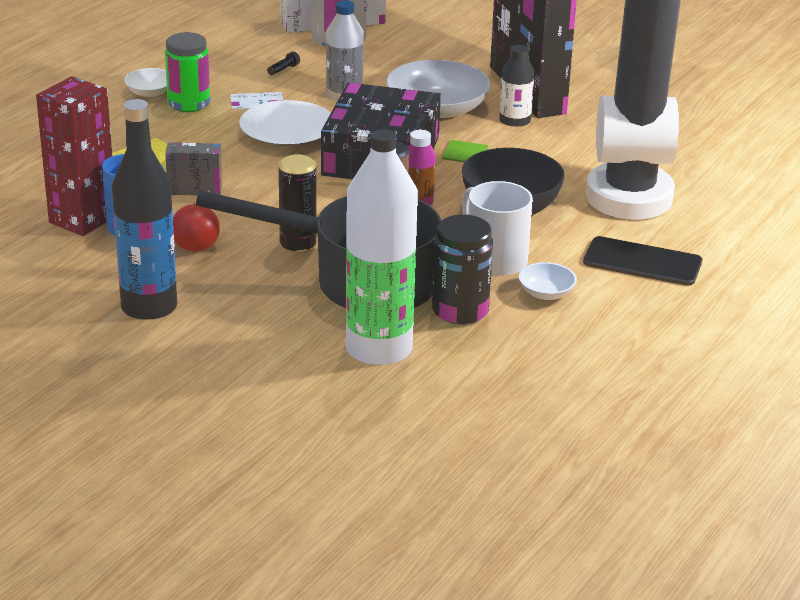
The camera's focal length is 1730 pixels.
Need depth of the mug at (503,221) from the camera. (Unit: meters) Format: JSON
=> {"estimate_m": 2.38}
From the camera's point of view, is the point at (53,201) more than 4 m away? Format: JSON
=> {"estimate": false}
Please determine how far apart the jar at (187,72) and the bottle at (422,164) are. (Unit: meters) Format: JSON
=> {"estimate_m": 0.47}
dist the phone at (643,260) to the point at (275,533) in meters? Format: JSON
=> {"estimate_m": 0.77}
